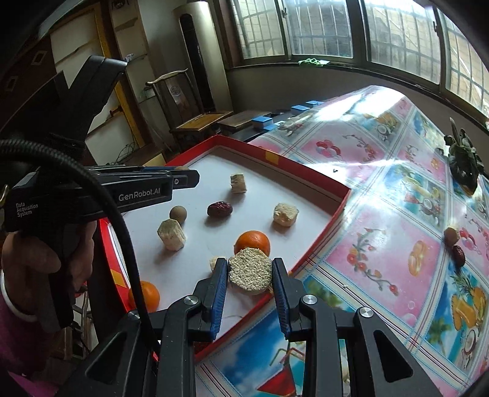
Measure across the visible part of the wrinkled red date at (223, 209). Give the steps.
True size ≈ 3.1 cm
Edge pixels: (207, 209), (232, 209)
Apparent size = 232 − 207 = 25 px
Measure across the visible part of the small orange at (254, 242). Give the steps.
True size ≈ 3.1 cm
Edge pixels: (236, 241), (269, 243)
Apparent size = √((269 − 236)² + (243 − 241)²) = 33 px
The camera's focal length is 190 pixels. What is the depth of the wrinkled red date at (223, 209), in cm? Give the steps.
Depth = focal length × true size / apparent size = 190 × 3.1 / 25 = 23.6 cm
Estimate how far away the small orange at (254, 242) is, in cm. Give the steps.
Depth = focal length × true size / apparent size = 190 × 3.1 / 33 = 17.8 cm
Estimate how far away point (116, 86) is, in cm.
114.0
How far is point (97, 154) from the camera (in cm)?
143.5
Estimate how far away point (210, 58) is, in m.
1.292
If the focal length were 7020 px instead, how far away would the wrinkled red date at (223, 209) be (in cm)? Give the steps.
Depth = focal length × true size / apparent size = 7020 × 3.1 / 25 = 870.5 cm
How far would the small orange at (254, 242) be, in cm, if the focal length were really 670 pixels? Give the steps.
Depth = focal length × true size / apparent size = 670 × 3.1 / 33 = 62.9 cm
